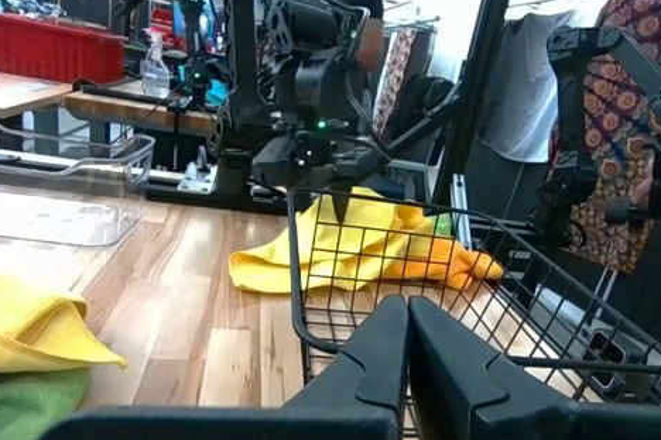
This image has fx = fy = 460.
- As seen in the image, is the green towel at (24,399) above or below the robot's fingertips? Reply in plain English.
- The green towel at (24,399) appears below the robot's fingertips in the image.
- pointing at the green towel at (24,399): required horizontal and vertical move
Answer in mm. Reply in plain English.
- 222 millimeters to the left and 132 millimeters down in the gripper frame.
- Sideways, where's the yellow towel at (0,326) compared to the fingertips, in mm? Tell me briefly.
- About 246 millimeters to the left, I think.
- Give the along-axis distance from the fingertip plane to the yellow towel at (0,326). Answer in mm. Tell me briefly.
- 155 millimeters ahead.
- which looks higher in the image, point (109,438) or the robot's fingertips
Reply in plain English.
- In the image, the robot's fingertips appear higher than point (109,438).
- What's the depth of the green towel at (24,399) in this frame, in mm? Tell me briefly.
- Roughly 278 millimeters from the viewpoint.
